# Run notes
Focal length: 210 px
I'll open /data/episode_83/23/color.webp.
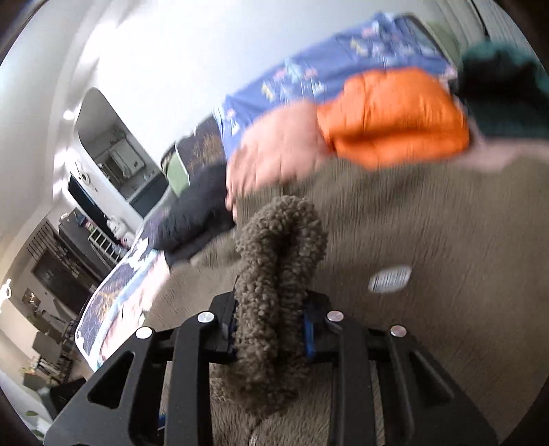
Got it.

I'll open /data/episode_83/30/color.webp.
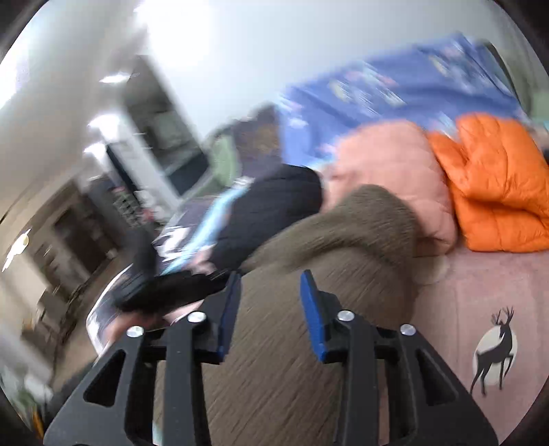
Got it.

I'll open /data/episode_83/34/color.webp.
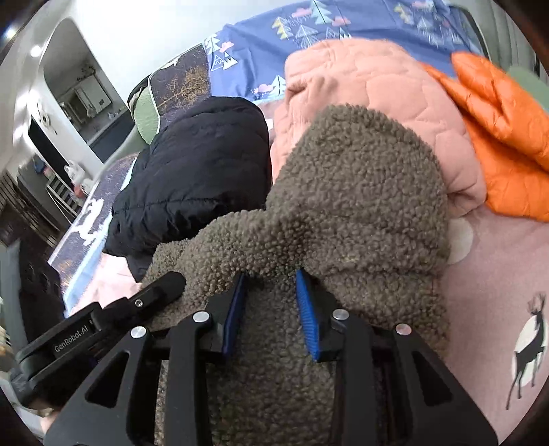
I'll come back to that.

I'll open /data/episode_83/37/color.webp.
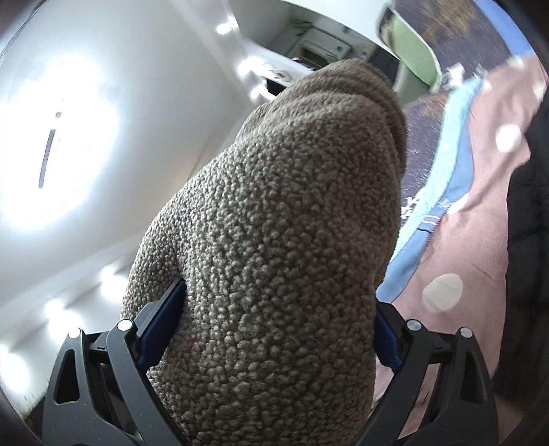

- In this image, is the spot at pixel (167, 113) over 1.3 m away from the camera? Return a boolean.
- True
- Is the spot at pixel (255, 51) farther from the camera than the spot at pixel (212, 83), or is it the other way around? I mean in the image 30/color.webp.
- The spot at pixel (212, 83).
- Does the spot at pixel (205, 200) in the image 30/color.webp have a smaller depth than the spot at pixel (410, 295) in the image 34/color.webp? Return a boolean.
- False
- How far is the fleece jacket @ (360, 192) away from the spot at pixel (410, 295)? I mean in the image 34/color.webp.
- 0.063 m.
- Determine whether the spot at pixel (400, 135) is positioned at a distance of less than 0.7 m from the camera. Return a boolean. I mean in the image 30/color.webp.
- True
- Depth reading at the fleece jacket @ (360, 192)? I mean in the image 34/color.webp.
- 0.106 m.
